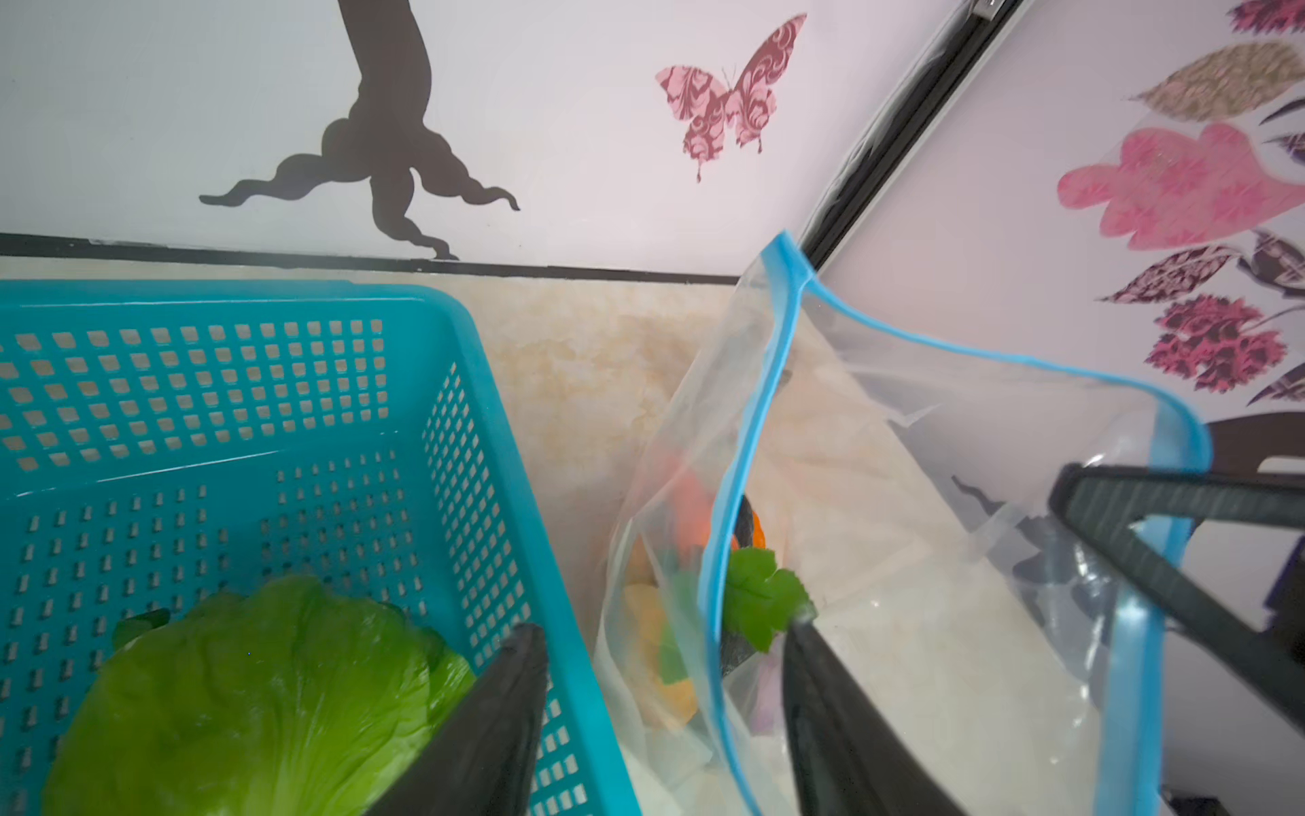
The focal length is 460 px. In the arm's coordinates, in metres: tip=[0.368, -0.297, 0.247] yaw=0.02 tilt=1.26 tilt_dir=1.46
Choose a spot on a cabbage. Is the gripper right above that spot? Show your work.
Cabbage: at (269, 706)
Spot straight below the gripper: (492, 785)
Gap right in the image ~ -0.095 m
Gap up in the image ~ 0.011 m
Image right, in the arm's axes = (cos(yaw), sin(yaw)) = (cos(0.02), sin(0.02)) = (1.000, 0.020)
Image up, in the arm's axes = (-sin(yaw), cos(yaw)) = (-0.020, 1.000)
Move = gap right * image right + gap up * image up = -0.095 * (1.000, 0.020) + 0.011 * (-0.020, 1.000) = (-0.095, 0.009) m
New position = tip + move = (0.368, -0.297) + (-0.095, 0.009) = (0.273, -0.288) m
Length of the move = sqrt((-0.095)**2 + 0.009**2) = 0.095 m
Lined up (within 0.02 m)? 0.095 >= 0.02, so no
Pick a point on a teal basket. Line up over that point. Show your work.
Teal basket: at (242, 434)
Spot straight below the gripper: (492, 785)
Gap right in the image ~ -0.191 m
Gap up in the image ~ 0.153 m
Image right, in the arm's axes = (cos(yaw), sin(yaw)) = (cos(0.02), sin(0.02)) = (1.000, 0.020)
Image up, in the arm's axes = (-sin(yaw), cos(yaw)) = (-0.020, 1.000)
Move = gap right * image right + gap up * image up = -0.191 * (1.000, 0.020) + 0.153 * (-0.020, 1.000) = (-0.194, 0.149) m
New position = tip + move = (0.368, -0.297) + (-0.194, 0.149) = (0.174, -0.148) m
Length of the move = sqrt((-0.194)**2 + 0.149**2) = 0.245 m
Already lined up (within 0.02 m)? 0.245 >= 0.02, so no
